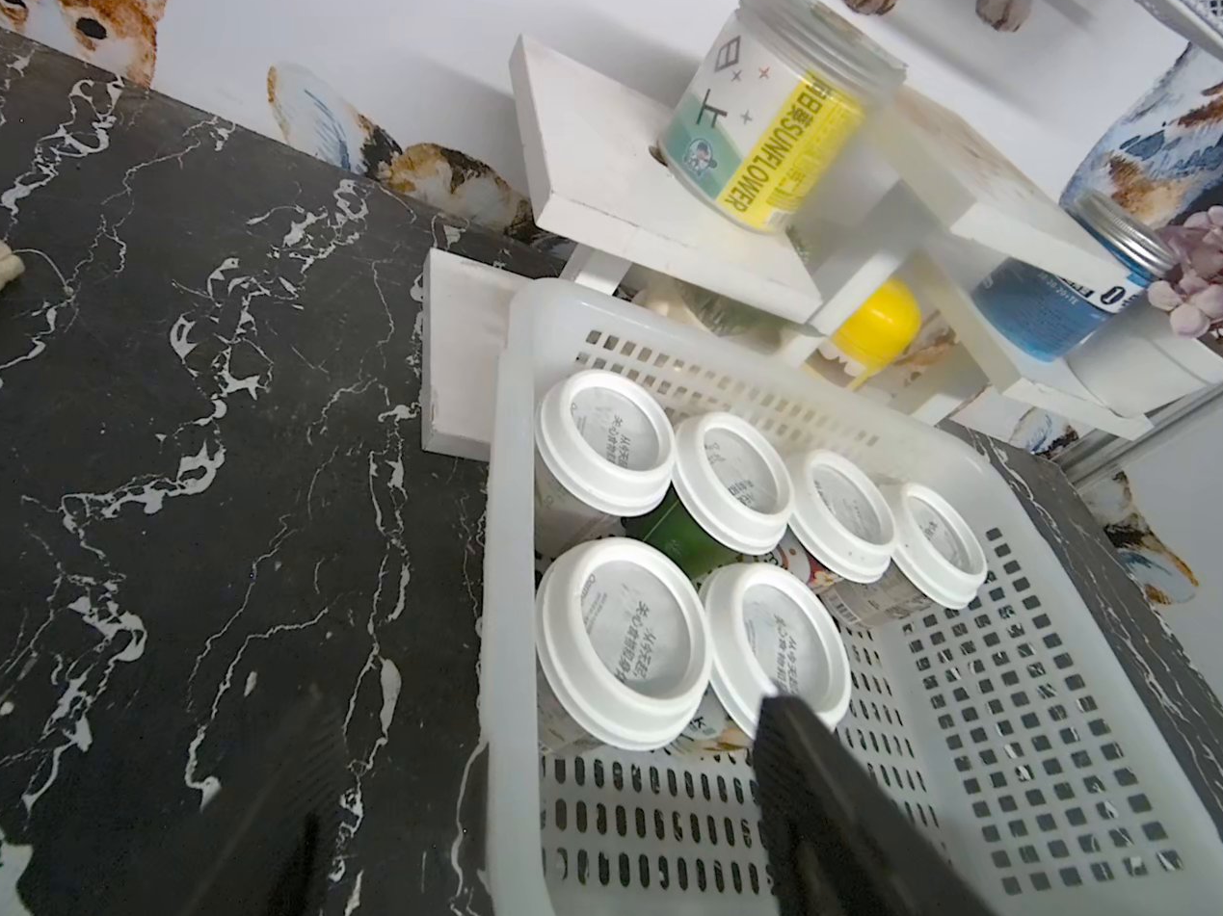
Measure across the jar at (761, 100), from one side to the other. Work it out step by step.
True size ≈ 7.5 cm
Opposite edges: (704, 56), (835, 157)
Size in pixels = √((835 − 704)² + (157 − 56)²) = 165 px
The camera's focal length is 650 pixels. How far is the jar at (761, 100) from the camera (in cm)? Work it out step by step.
Distance from the camera = focal length × true size ÷ size in pixels = 650 × 7.5 ÷ 165 = 29.5 cm
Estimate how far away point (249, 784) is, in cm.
7.5
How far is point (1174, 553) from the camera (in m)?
0.680
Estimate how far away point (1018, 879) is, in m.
0.324
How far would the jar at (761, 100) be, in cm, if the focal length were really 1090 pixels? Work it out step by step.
Distance from the camera = focal length × true size ÷ size in pixels = 1090 × 7.5 ÷ 165 = 49.5 cm
